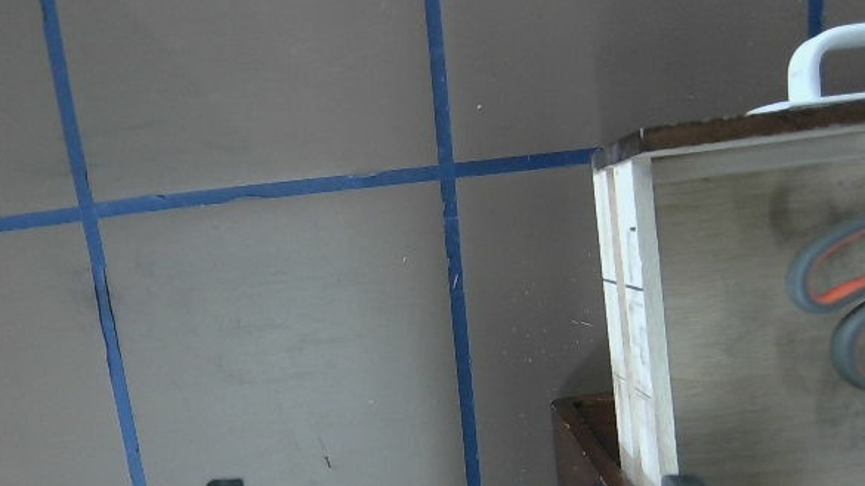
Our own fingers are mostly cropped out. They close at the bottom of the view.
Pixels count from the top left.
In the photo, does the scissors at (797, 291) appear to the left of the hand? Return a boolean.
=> False
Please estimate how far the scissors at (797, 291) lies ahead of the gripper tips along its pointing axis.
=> Approx. 19.1 centimeters.
